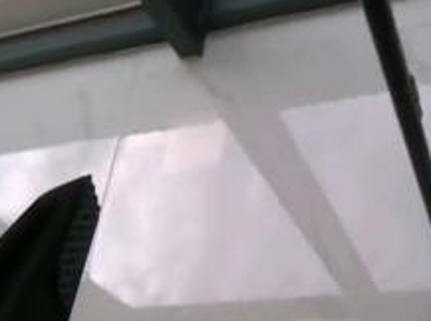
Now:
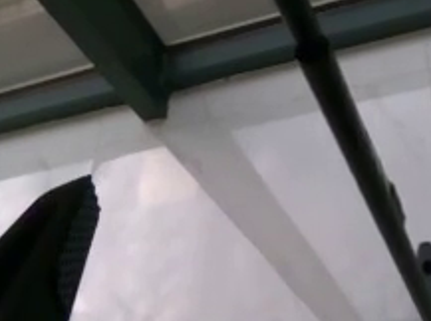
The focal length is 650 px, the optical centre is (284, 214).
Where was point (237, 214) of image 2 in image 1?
[264, 146]
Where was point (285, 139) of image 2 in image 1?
[311, 80]
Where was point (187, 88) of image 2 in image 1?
[224, 28]
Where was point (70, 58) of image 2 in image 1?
out of view
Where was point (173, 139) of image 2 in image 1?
[207, 75]
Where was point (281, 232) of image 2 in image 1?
[305, 163]
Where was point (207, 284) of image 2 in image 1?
[232, 207]
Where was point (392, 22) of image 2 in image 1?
out of view
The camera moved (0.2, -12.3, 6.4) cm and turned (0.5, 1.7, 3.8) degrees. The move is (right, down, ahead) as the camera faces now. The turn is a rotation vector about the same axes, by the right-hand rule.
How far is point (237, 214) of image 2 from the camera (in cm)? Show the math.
Match in image 1: (264, 146)
Lens distortion: small
Corrected for the turn = (264, 146) rotated by (-0.5, -1.7, -3.8) degrees = (240, 154)
Disparity in y = 154 - 214 = -60 px
Pixels from centre = 154 - 214 = -60 px
Depth = (focal length * move down - pixels from centre * move ahead) / disparity = (650 * (-12.3) - (-60) * 6.4) / (-60) = (-7995 - (-384)) / (-60) = -7611 / (-60) = 126.8 cm
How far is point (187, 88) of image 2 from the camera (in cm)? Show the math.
Match in image 1: (224, 28)
Lens distortion: small
Corrected for the turn = (224, 28) rotated by (-0.5, -1.7, -3.8) degrees = (193, 39)
Disparity in y = 39 - 88 = -49 px
Pixels from centre = 39 - 214 = -175 px
Depth = (focal length * move down - pixels from centre * move ahead) / disparity = (650 * (-12.3) - (-175) * 6.4) / (-49) = (-7995 - (-1120)) / (-49) = -6875 / (-49) = 140.3 cm
